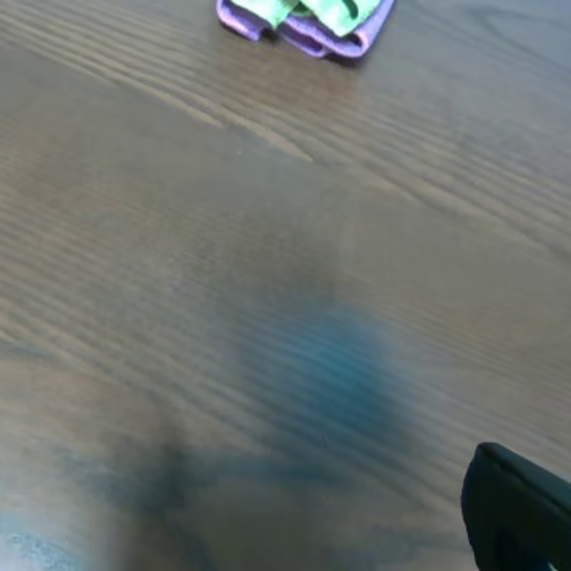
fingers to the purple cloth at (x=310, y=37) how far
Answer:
It's 0.361 meters.
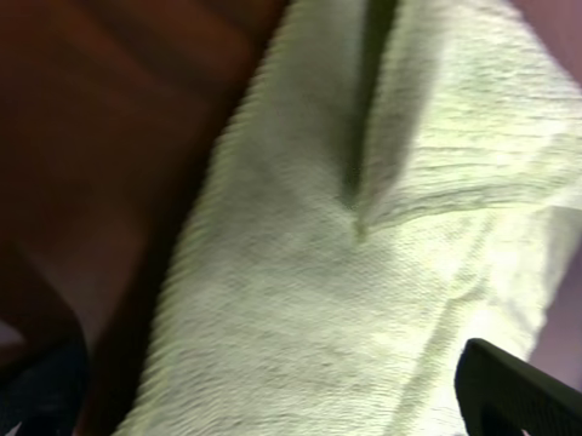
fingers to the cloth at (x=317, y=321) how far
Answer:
It's 0.054 meters.
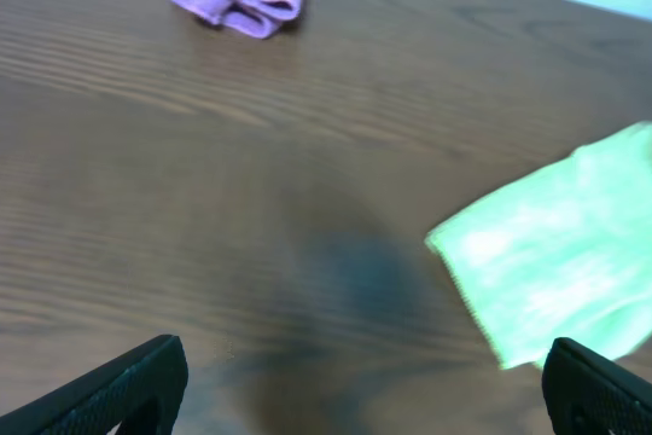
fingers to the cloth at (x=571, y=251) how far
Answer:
It's 0.280 meters.
